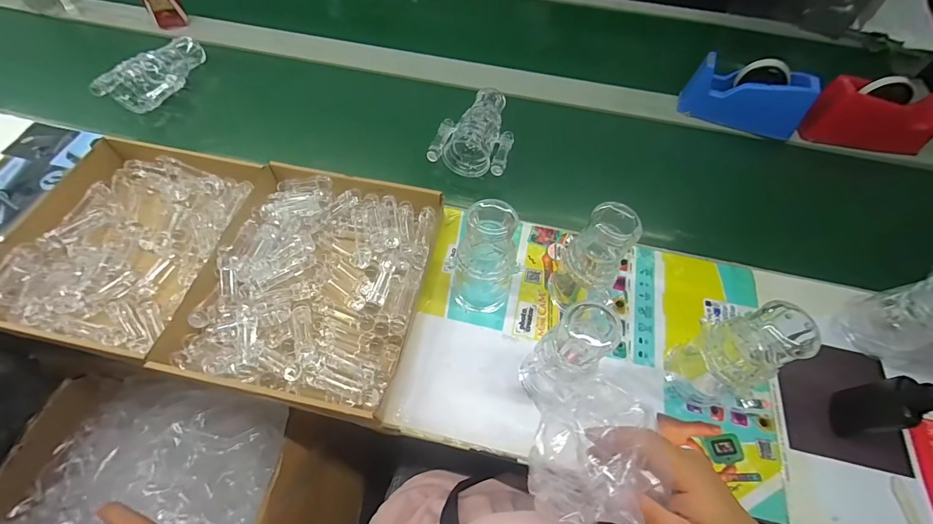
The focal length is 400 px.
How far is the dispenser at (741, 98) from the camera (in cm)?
74.0
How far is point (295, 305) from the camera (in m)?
0.51
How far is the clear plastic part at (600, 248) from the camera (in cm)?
49.4
